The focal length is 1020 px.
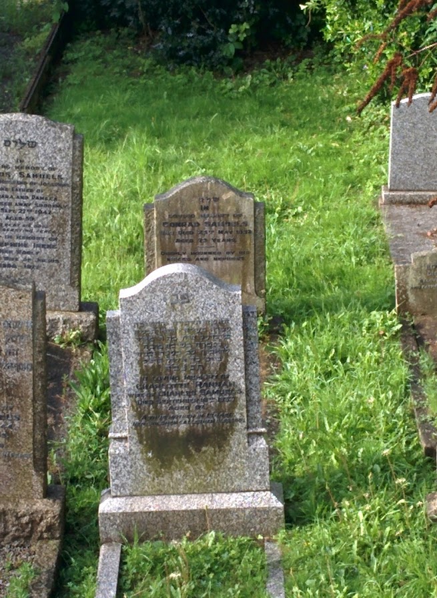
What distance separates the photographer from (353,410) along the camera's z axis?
600 centimetres

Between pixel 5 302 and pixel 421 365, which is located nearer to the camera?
pixel 5 302

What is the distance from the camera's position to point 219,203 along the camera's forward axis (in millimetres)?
7141

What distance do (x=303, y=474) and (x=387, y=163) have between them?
5.64m

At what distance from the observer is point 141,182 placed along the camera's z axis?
9.85 meters

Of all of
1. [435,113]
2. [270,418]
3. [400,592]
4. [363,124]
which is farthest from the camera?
[363,124]

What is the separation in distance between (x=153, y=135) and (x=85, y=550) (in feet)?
21.8

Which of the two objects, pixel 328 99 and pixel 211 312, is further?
pixel 328 99

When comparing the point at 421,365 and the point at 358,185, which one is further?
the point at 358,185

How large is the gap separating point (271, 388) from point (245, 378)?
4.54 ft

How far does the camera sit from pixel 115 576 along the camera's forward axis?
4836 millimetres

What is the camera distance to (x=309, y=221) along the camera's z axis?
29.8 ft

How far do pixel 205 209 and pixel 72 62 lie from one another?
25.2ft

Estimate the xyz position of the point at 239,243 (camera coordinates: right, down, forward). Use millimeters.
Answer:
(151, -389, 7230)

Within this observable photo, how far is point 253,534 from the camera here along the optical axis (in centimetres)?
519

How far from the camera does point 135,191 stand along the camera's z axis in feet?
31.8

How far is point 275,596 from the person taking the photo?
4.67 metres

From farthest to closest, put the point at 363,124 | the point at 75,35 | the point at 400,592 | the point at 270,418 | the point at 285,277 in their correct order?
the point at 75,35, the point at 363,124, the point at 285,277, the point at 270,418, the point at 400,592

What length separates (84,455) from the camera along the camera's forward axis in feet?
19.0

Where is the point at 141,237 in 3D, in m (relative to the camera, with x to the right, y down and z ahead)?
(-0.66, -0.52, 8.77)

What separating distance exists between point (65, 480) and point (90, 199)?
440 centimetres

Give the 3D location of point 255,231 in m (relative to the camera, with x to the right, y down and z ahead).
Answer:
(0.26, -0.48, 7.20)

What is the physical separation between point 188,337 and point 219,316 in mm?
185
